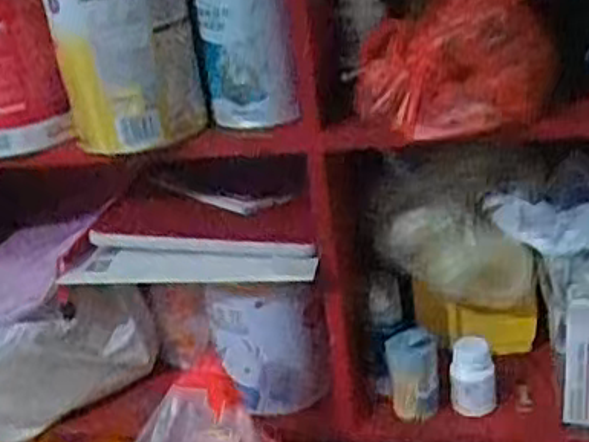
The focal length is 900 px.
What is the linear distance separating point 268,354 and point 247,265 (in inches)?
4.63

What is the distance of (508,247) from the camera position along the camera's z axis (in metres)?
0.818

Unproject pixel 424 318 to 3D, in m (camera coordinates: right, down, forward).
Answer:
(0.130, 0.098, 0.905)

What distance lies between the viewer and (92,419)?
0.979m

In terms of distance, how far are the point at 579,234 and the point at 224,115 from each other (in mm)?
338

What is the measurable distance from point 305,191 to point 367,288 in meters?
0.111

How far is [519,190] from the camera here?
2.886 ft

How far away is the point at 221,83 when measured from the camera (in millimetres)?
774

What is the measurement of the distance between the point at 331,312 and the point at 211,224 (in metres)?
0.177

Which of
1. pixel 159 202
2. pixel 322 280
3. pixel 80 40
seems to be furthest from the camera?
pixel 159 202

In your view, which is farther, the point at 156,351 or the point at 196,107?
the point at 156,351

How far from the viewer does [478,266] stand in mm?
846

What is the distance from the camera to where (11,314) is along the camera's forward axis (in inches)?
33.97

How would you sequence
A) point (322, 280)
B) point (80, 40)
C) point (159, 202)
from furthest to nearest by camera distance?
point (159, 202), point (322, 280), point (80, 40)

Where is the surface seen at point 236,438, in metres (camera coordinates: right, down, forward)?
(-0.049, 0.184, 0.760)

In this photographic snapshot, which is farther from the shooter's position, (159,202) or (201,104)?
(159,202)

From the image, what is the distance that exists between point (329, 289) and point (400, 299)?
0.298 ft

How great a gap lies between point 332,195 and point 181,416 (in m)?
0.254

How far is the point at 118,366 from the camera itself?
948 mm

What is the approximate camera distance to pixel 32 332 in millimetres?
849

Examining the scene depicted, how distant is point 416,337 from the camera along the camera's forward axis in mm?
868

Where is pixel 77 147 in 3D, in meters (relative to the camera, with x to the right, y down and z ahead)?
(-0.194, -0.066, 0.795)

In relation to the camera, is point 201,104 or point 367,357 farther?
point 367,357
